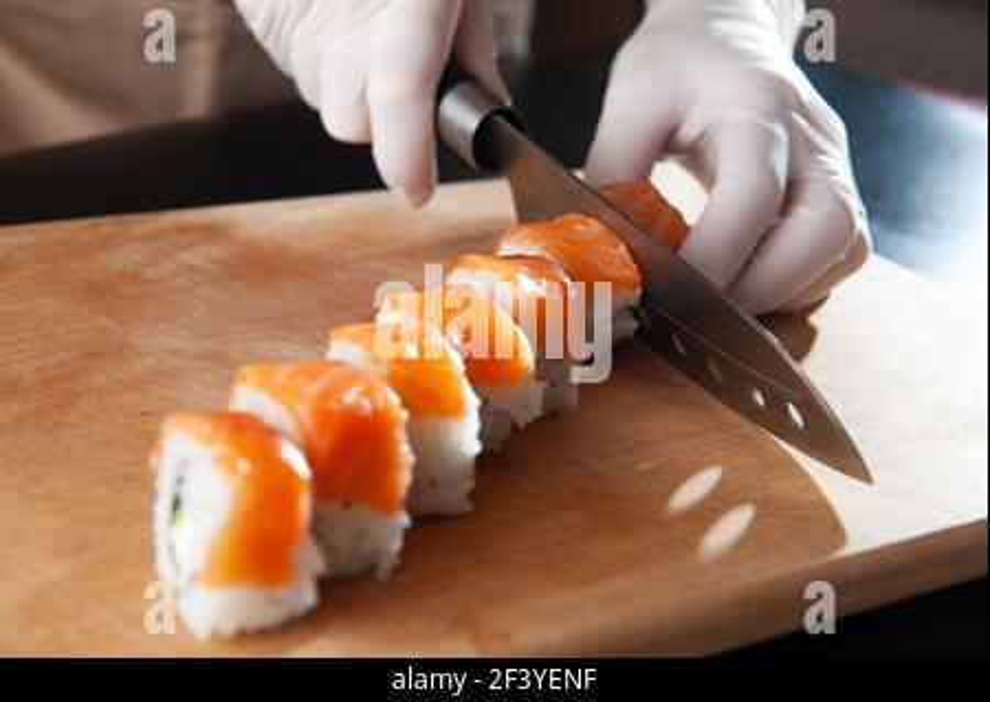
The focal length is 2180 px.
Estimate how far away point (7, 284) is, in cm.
64.9
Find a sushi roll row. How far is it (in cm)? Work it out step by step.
Location: (381, 421)
Endpoints: (166, 579), (672, 210)
Size in pixels = sqrt((672 - 166)^2 + (579 - 210)^2) = 626 px
True size ≈ 14.7 cm
Depth = focal length * true size / size in pixels = 2180 * 14.7 / 626 = 51.2 cm
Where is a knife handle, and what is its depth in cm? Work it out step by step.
Location: (469, 117)
Endpoints: (449, 64), (491, 170)
Size in pixels = sqrt((491 - 449)^2 + (170 - 64)^2) = 114 px
True size ≈ 3.6 cm
Depth = focal length * true size / size in pixels = 2180 * 3.6 / 114 = 68.8 cm
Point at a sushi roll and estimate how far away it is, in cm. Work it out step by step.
Location: (234, 522)
Endpoints: (210, 414), (254, 630)
Size in pixels = sqrt((254 - 210)^2 + (630 - 414)^2) = 220 px
True size ≈ 4.9 cm
Depth = focal length * true size / size in pixels = 2180 * 4.9 / 220 = 48.6 cm
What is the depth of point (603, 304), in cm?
62.0
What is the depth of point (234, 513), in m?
0.479
